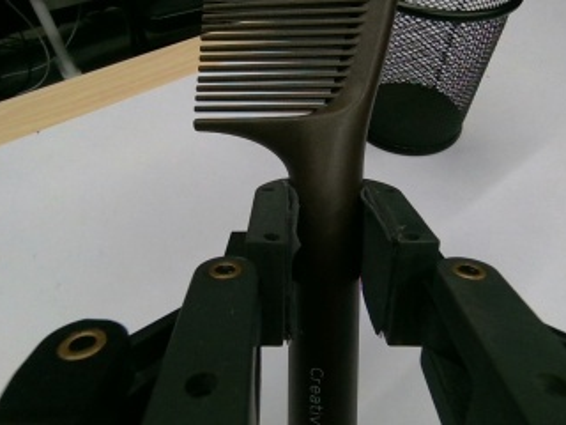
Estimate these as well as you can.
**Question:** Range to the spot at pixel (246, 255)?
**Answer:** around 7.8 cm

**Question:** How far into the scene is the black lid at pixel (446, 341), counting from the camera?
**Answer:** not visible

